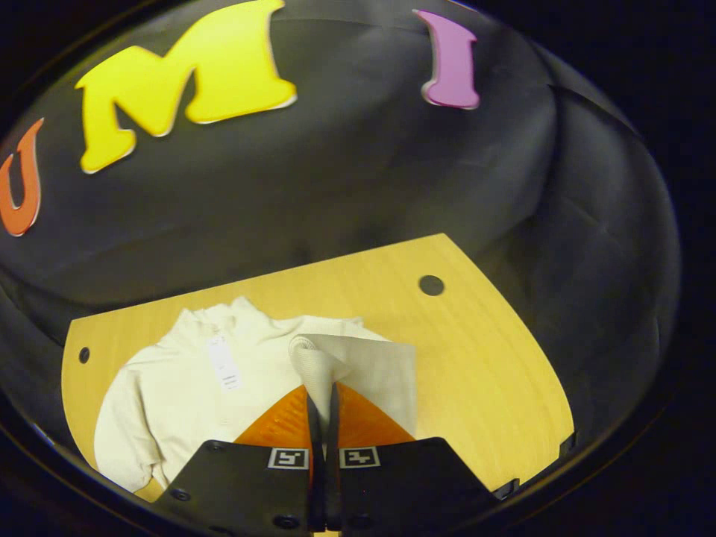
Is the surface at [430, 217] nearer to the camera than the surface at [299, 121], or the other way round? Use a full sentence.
Of the surface at [299, 121] and the surface at [430, 217], the one in front from the camera's view is the surface at [299, 121].

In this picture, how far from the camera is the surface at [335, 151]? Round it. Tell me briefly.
The depth of the surface at [335, 151] is 34 cm.

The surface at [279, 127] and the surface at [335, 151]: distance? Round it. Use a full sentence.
The surface at [279, 127] and the surface at [335, 151] are 10 cm apart.

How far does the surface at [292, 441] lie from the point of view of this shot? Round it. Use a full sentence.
The camera is separated from the surface at [292, 441] by 7 cm.

